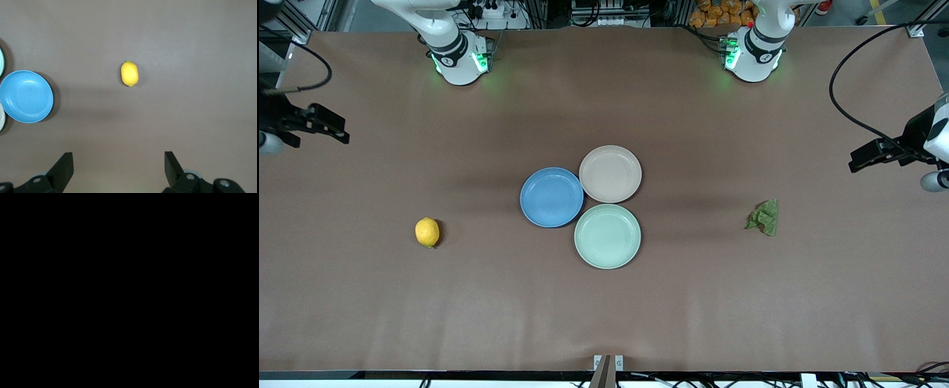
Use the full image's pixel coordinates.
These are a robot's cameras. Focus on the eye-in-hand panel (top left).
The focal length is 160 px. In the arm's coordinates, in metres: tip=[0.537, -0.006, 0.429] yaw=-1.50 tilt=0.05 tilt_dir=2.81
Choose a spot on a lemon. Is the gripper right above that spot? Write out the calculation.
Lemon: at (129, 73)
Where the gripper would land: (127, 94)
Error right in the picture ≈ 0.008 m
Error up in the picture ≈ 0.080 m
Picture right, in the arm's axes = (cos(yaw), sin(yaw)) = (cos(-1.50), sin(-1.50)) = (0.071, -0.997)
Picture up, in the arm's axes = (-sin(yaw), cos(yaw)) = (0.997, 0.071)
Move = error right × picture right + error up × picture up = 0.008 × (0.071, -0.997) + 0.080 × (0.997, 0.071) = (0.080, -0.002) m
New position = tip + move = (0.537, -0.006) + (0.080, -0.002) = (0.617, -0.008) m
Length of the move = √(0.080² + (-0.002)²) = 0.080 m
Lined up (within 0.02 m)? 0.080 ≥ 0.02, so no
